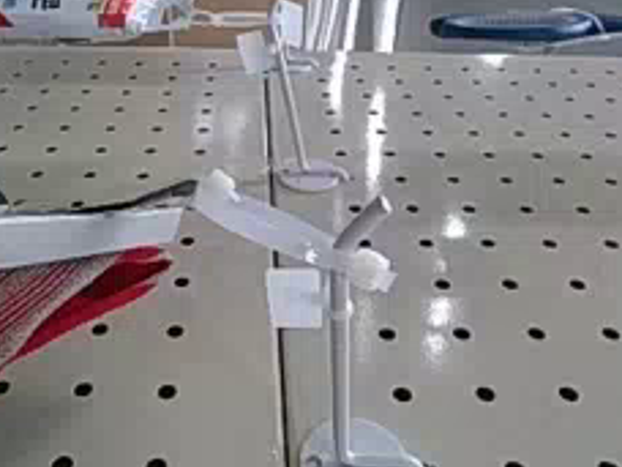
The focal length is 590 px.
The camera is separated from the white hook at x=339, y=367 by 6.4in.
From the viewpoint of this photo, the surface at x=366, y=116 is 16.5in away.
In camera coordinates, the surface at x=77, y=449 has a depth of 7.4in.
